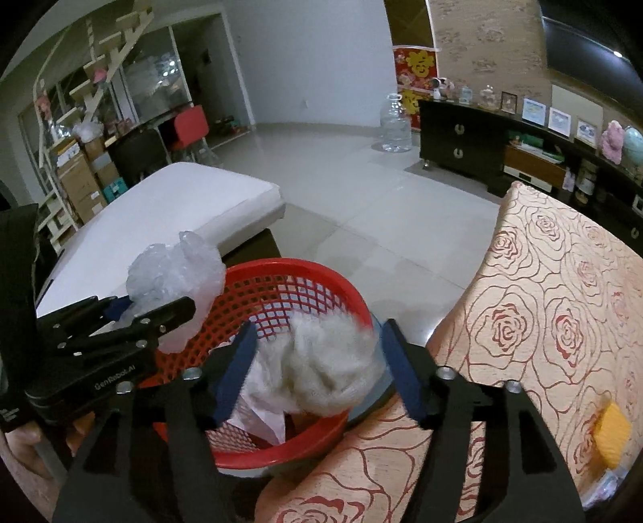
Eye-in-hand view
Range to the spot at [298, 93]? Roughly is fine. Approximately 220 cm.
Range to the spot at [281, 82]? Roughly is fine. Approximately 224 cm.
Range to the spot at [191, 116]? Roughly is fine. Approximately 171 cm.
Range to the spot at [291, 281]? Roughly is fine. Approximately 27 cm.
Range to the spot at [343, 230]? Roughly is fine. Approximately 104 cm.
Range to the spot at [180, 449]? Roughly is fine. Approximately 4 cm.
